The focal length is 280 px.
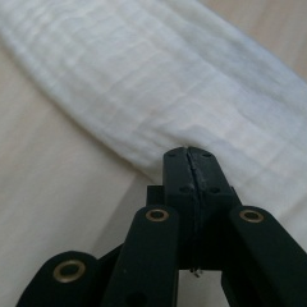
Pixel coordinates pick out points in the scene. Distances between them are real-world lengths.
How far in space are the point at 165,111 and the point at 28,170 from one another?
6.3 cm

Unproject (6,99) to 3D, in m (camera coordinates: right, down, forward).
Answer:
(-0.068, -0.025, 0.131)

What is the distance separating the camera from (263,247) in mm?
60

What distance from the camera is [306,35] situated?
0.488ft

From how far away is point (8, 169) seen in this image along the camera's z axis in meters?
0.118

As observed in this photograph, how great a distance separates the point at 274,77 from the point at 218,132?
0.037 meters

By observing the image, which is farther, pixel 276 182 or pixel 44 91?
pixel 44 91

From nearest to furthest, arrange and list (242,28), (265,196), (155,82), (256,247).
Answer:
1. (256,247)
2. (265,196)
3. (155,82)
4. (242,28)

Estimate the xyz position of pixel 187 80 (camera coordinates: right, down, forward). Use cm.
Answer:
(1.4, -3.1, 11.5)

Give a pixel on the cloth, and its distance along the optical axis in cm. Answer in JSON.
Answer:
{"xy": [192, 96], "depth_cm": 11.1}

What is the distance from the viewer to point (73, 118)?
126mm

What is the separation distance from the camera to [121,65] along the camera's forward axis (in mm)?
119

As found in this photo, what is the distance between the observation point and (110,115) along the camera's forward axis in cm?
10.9

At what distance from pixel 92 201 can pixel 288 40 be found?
131 millimetres

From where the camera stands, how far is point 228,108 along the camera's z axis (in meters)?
0.108

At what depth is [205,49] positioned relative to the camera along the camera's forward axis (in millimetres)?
120

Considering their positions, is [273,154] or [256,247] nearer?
[256,247]
